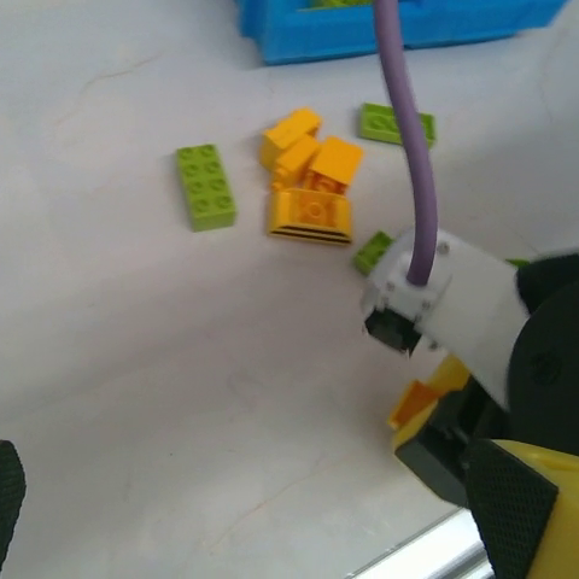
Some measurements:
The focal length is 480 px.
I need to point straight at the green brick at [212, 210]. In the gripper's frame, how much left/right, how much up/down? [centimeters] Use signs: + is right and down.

(-2.0, 2.3)

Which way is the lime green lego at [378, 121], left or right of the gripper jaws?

right

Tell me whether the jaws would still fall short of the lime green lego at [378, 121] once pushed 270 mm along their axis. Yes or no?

Yes

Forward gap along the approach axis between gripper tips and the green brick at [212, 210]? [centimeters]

25.5

